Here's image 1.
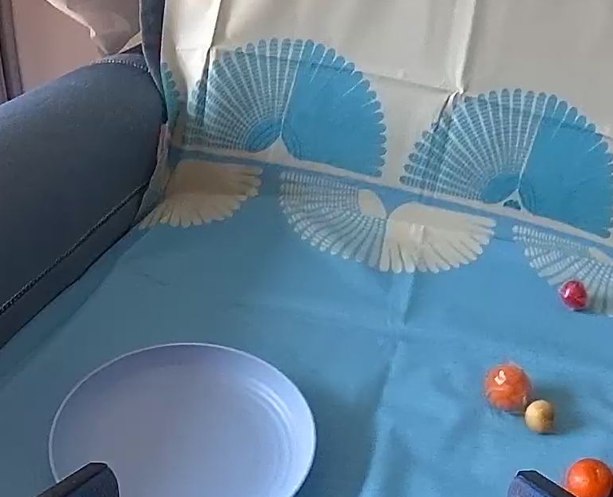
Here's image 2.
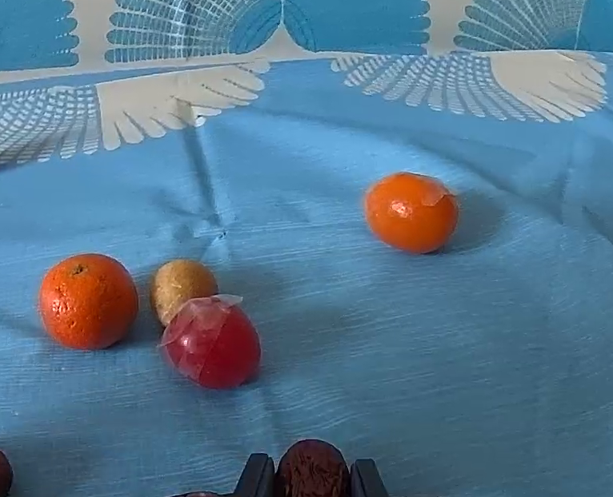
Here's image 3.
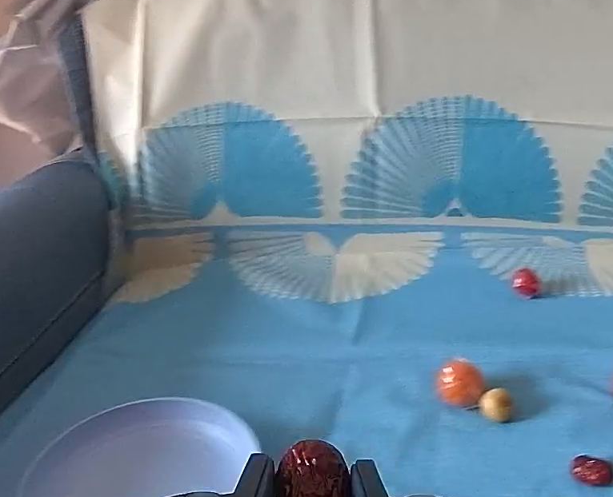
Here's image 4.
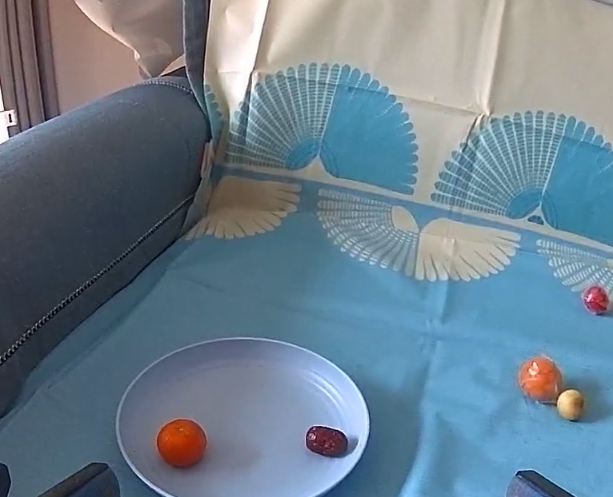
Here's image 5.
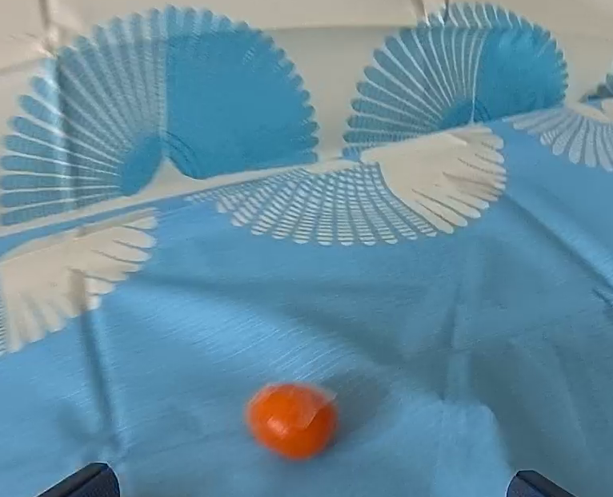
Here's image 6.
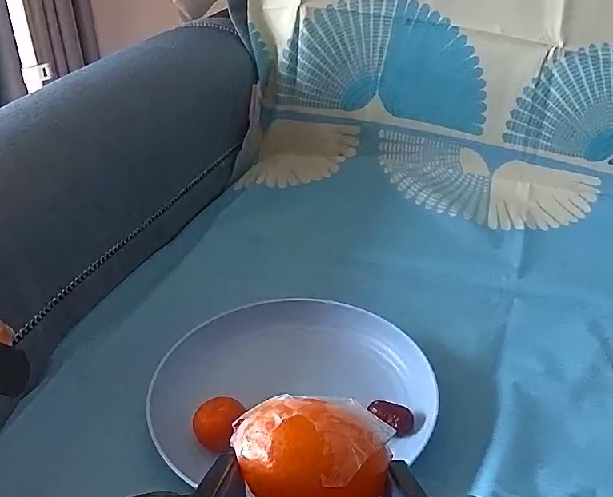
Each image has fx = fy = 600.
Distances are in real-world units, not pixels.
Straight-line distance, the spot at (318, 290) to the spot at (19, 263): ten inches.
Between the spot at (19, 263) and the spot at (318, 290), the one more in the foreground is the spot at (19, 263).
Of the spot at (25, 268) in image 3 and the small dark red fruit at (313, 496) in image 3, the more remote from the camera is the spot at (25, 268) in image 3.
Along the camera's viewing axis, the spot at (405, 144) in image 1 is twenty-nine inches out.
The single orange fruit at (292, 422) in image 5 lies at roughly ten inches from the camera.
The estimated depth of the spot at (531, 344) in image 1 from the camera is twenty-two inches.
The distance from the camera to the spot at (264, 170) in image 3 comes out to thirty inches.
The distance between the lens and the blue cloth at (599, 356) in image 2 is eight inches.
